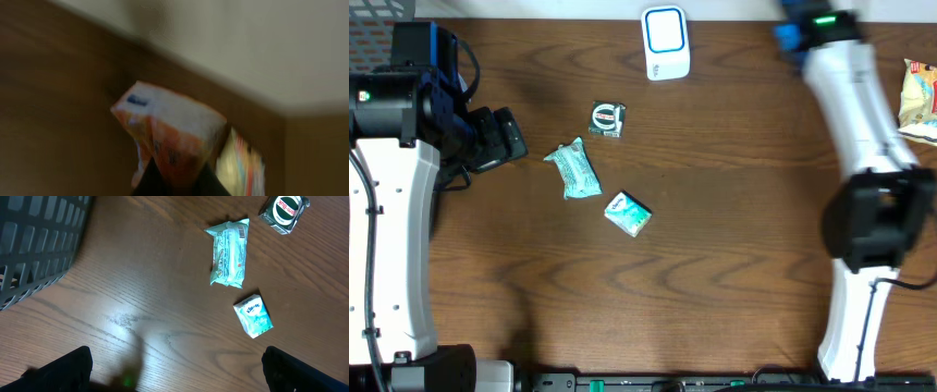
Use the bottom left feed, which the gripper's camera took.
Do you think the grey basket at [37, 240] or the dark packet at [283, 211] is closer to the camera?
The grey basket.
For my lab report, what is the width of the smaller teal sachet at [253, 316]? Roughly is fine.
5 centimetres.
Longest side of the smaller teal sachet at [253, 316] — how long? Roughly is fine.
8 centimetres.
how far away is the smaller teal sachet at [253, 316] from the camera in this shot
Roughly is fine.
34 centimetres.
